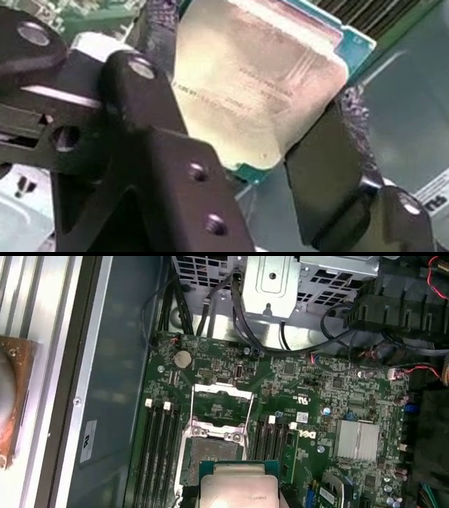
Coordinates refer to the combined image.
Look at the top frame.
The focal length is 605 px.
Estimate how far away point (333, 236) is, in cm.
13.0
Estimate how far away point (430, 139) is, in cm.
25.6
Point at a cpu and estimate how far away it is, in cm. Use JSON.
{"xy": [264, 73], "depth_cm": 14.4}
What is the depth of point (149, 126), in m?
0.092
